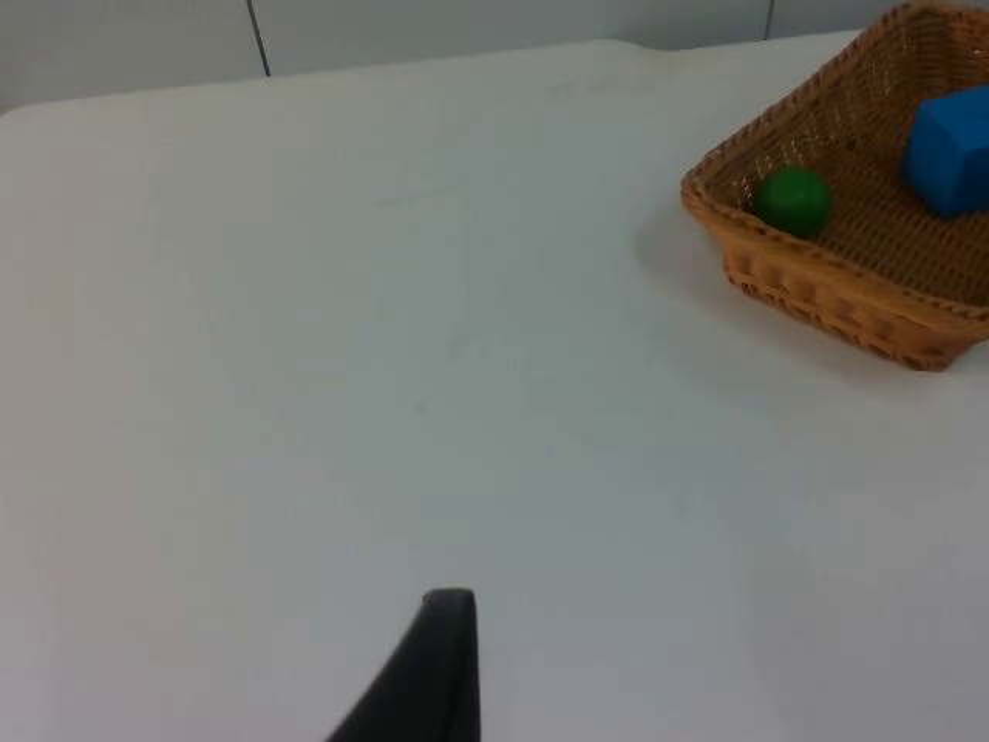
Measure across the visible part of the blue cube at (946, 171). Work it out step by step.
Actual size ≈ 6.9 cm
Endpoints: (946, 96), (946, 217)
Size in pixels = 217 - 96 = 121 px
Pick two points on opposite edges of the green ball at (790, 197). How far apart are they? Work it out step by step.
Actual size ≈ 4.1 cm
Endpoints: (762, 183), (827, 215)
Size in pixels = √((827 - 762)² + (215 - 183)²) = 72 px
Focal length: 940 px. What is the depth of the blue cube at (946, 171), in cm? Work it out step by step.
Depth = focal length · actual size / size in pixels = 940 · 6.9 / 121 = 53.6 cm
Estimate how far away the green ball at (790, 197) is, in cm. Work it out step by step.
Depth = focal length · actual size / size in pixels = 940 · 4.1 / 72 = 53.5 cm
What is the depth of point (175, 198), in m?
0.638
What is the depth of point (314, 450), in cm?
49.4
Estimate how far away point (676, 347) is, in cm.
53.4
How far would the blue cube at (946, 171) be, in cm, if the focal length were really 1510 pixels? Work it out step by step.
Depth = focal length · actual size / size in pixels = 1510 · 6.9 / 121 = 86.1 cm
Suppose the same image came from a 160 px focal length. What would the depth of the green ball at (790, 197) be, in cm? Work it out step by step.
Depth = focal length · actual size / size in pixels = 160 · 4.1 / 72 = 9.1 cm
